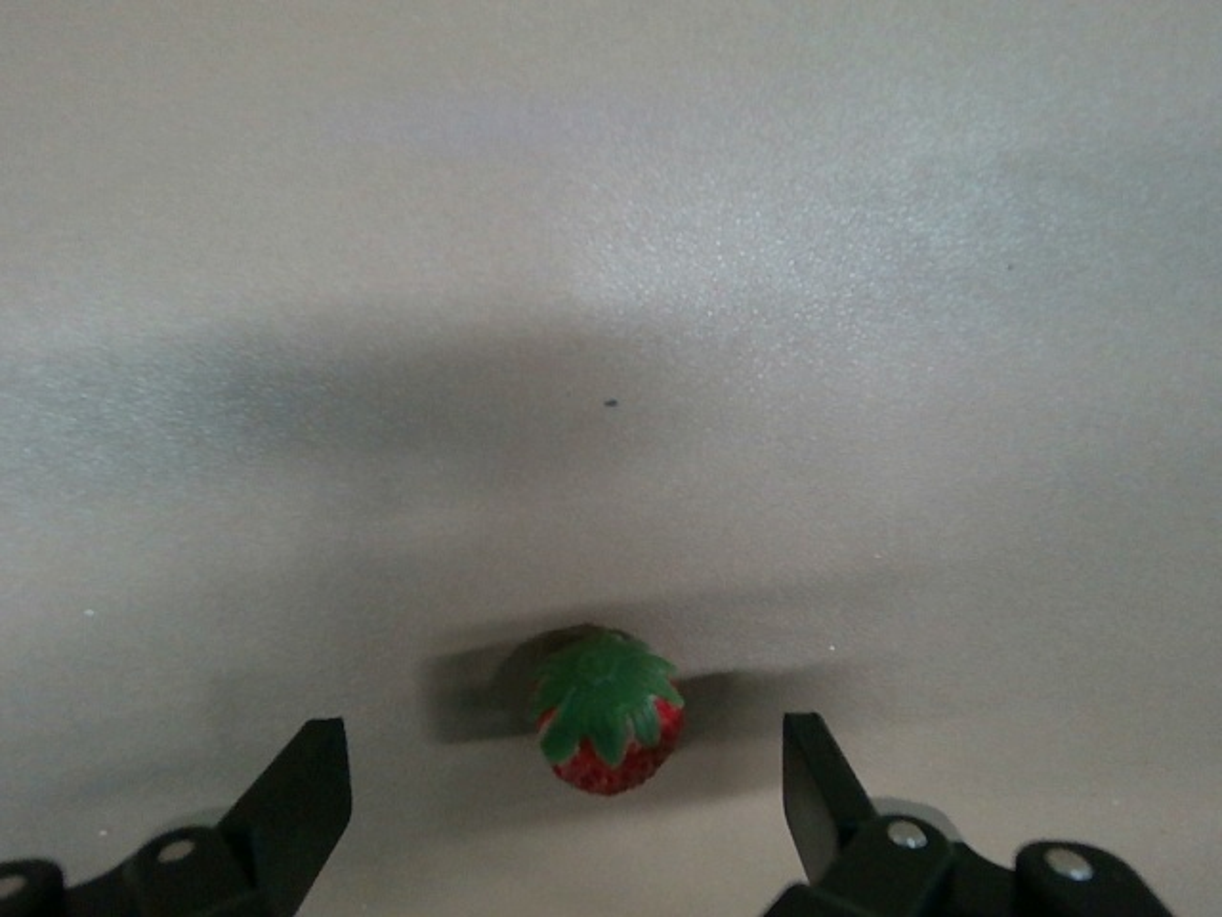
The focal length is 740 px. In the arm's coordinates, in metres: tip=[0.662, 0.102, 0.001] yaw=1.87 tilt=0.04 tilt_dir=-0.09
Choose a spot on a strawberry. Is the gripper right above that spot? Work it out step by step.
Strawberry: at (610, 715)
Where the gripper would land: (566, 730)
Gap right in the image: about 0.011 m
Gap up in the image: about 0.014 m
Image right, in the arm's axes = (cos(yaw), sin(yaw)) = (cos(1.87), sin(1.87)) = (-0.295, 0.956)
Image up, in the arm's axes = (-sin(yaw), cos(yaw)) = (-0.956, -0.295)
Move = gap right * image right + gap up * image up = 0.011 * (-0.295, 0.956) + 0.014 * (-0.956, -0.295) = (-0.017, 0.006) m
Goal = tip + move = (0.662, 0.102) + (-0.017, 0.006) = (0.645, 0.108) m
Length of the move = sqrt((-0.017)^2 + 0.006^2) = 0.018 m
Lined up (within 0.02 m)? 0.018 < 0.02, so yes
